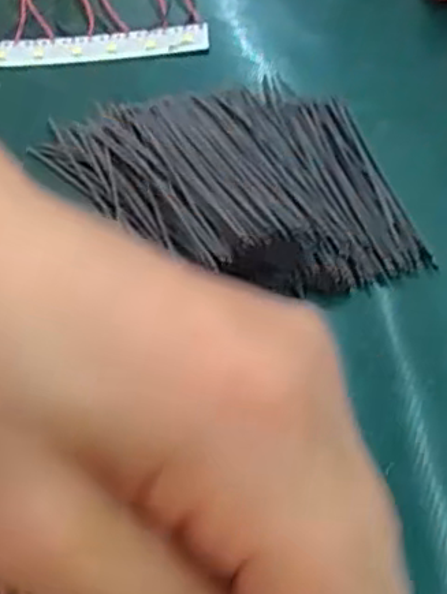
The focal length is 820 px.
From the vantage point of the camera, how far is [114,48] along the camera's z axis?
0.44 meters

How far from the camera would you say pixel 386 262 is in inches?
12.22

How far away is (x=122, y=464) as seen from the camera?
123 millimetres

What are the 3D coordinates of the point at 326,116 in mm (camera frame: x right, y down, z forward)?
(46, -80, 378)

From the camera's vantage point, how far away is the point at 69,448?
123 millimetres

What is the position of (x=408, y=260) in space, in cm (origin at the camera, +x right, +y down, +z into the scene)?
(7.0, -1.3, 31.3)

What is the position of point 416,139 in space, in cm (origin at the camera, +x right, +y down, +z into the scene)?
(8.9, -7.1, 38.5)

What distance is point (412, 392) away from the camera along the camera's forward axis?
273 mm

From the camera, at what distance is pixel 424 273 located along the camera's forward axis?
31.2 centimetres

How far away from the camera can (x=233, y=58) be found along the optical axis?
437 mm

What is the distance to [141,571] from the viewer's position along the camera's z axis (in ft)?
0.42

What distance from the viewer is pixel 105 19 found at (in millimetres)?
474
